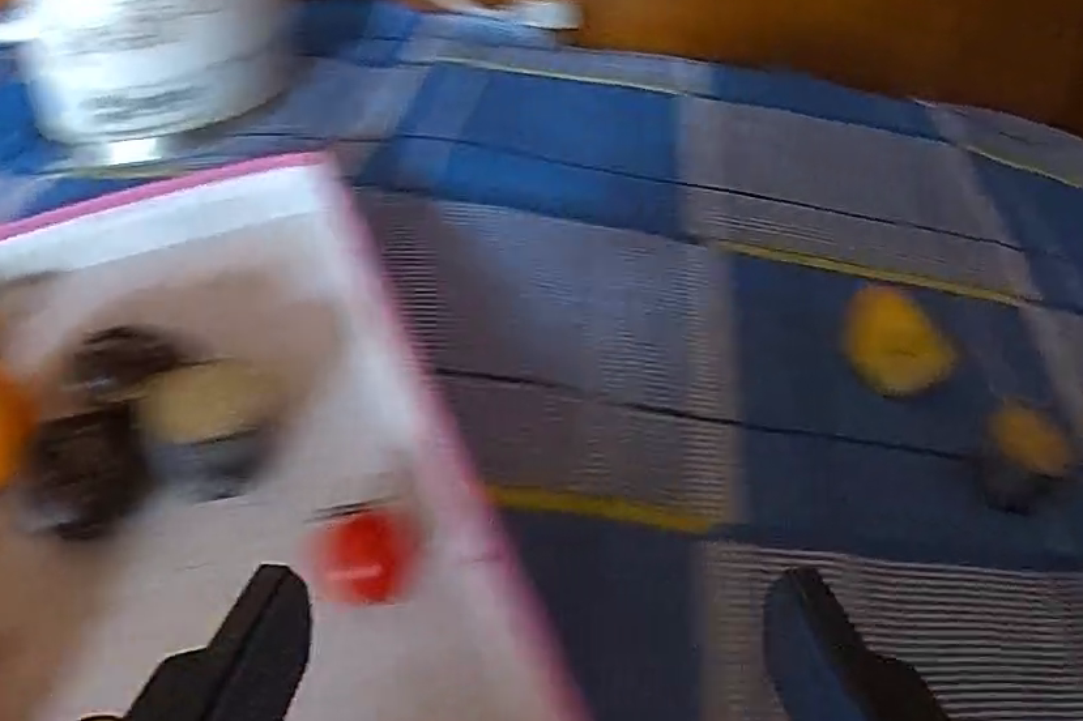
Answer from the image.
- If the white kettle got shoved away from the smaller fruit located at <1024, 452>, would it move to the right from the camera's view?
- No.
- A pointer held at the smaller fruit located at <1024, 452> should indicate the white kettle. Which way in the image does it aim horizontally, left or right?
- Left.
